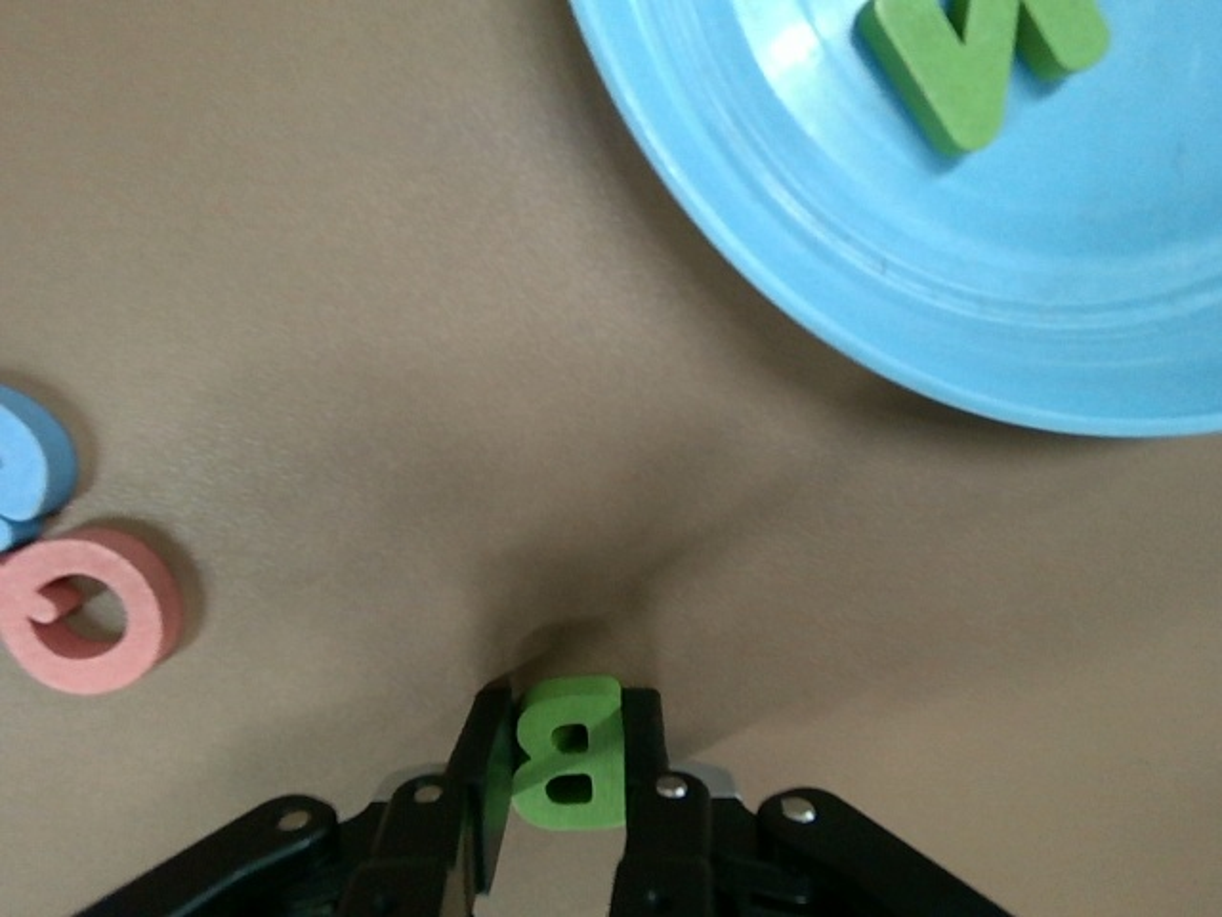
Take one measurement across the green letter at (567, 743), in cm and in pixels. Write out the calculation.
Actual span ≈ 3.1 cm
Edges: (566, 679), (570, 828)
Span in the image = √((570 - 566)² + (828 - 679)²) = 149 px
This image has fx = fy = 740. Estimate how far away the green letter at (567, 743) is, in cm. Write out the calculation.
Distance from the camera = focal length · actual span / span in the image = 740 · 3.1 / 149 = 15.4 cm
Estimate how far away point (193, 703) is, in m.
0.156
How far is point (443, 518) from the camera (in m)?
0.148
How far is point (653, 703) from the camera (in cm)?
14.9
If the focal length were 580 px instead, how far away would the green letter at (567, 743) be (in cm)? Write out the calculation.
Distance from the camera = focal length · actual span / span in the image = 580 · 3.1 / 149 = 12.1 cm
